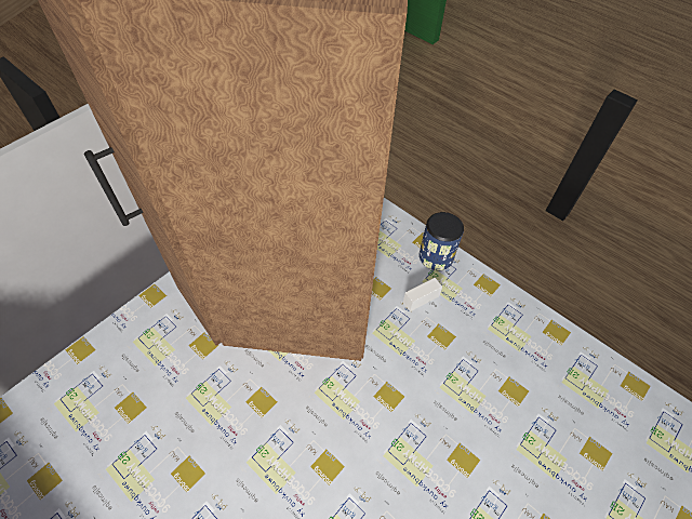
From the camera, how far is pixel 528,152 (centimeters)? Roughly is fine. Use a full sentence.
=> The distance from the camera to pixel 528,152 is 253 centimeters.
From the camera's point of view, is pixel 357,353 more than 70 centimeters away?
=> Yes.
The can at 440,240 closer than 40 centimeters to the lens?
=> No.
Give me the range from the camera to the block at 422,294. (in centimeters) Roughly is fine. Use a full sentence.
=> Seen from the camera, the block at 422,294 lies at a depth of 97 centimeters.
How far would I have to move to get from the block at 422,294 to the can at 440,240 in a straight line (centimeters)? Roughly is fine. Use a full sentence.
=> The 3D distance between the block at 422,294 and the can at 440,240 comes to 11 centimeters.
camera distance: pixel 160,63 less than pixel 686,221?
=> Yes.
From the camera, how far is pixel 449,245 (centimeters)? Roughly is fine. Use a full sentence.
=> Pixel 449,245 has a depth from the camera of 97 centimeters.
